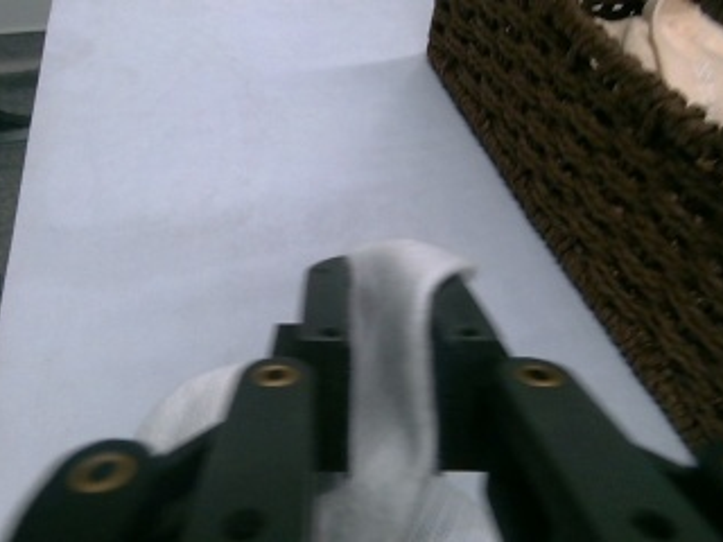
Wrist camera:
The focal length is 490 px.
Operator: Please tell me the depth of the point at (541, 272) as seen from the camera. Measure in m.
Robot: The point at (541, 272) sits about 0.199 meters away.
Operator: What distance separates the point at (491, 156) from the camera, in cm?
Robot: 23.3 centimeters or so.
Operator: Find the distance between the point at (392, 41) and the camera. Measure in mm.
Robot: 290 millimeters or so.
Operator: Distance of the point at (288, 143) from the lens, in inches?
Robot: 9.0 inches.
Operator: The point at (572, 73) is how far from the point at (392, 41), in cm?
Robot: Straight line: 14.2 centimeters.
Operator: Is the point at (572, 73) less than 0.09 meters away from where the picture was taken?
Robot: Nope
